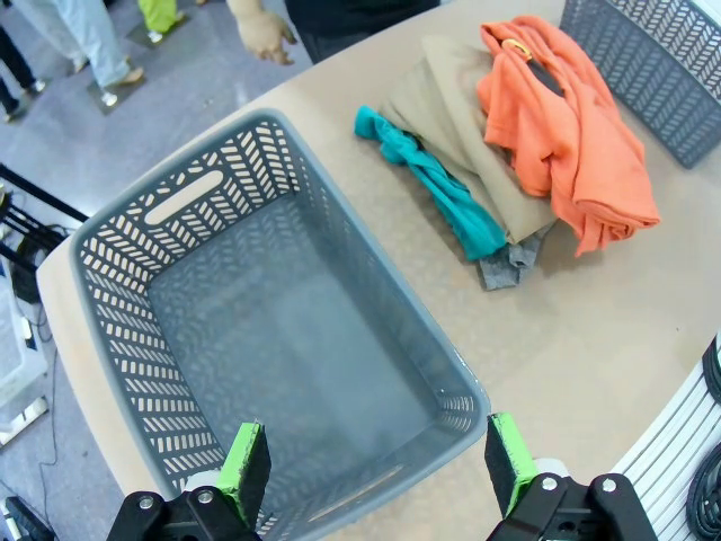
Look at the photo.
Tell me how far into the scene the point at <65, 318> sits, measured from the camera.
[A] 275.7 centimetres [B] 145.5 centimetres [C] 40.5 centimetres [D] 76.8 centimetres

[C] 40.5 centimetres

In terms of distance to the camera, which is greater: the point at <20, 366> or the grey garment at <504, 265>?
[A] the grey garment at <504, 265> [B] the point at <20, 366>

[B] the point at <20, 366>

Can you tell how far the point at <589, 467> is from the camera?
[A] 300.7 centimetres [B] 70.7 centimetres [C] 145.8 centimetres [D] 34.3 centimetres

[D] 34.3 centimetres

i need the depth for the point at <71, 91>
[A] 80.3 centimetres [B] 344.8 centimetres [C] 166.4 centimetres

[C] 166.4 centimetres

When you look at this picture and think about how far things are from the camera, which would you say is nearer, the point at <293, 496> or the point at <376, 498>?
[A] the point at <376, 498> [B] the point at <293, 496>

[A] the point at <376, 498>

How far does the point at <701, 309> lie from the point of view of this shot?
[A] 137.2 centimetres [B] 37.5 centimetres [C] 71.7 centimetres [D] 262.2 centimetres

[B] 37.5 centimetres

